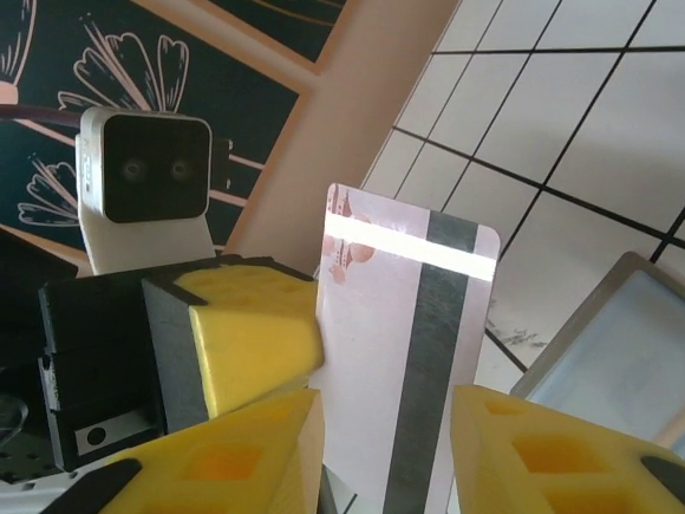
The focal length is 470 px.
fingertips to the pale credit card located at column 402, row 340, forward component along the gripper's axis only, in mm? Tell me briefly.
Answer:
24 mm more.
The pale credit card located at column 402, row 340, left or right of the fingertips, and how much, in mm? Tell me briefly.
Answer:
Looks like 4 mm right.
